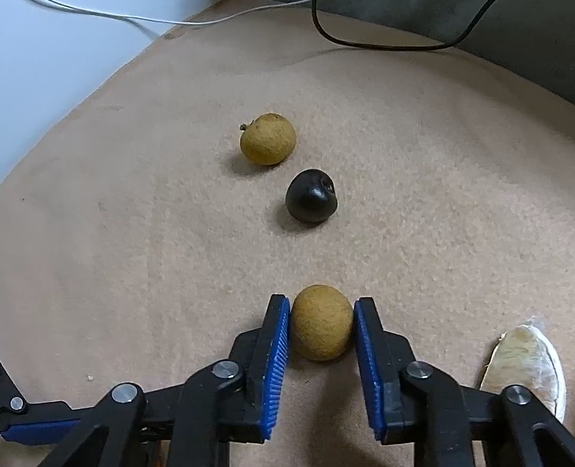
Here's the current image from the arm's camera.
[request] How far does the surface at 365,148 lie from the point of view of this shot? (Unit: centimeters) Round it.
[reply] 17 cm.
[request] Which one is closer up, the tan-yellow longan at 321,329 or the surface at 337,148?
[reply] The tan-yellow longan at 321,329.
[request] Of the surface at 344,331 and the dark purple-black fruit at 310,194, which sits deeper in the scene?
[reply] The dark purple-black fruit at 310,194.
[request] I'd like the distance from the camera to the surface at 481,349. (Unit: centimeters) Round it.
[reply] 11 cm.
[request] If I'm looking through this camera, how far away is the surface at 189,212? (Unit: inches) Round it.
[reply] 7 in.
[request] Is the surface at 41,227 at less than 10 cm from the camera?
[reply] No.
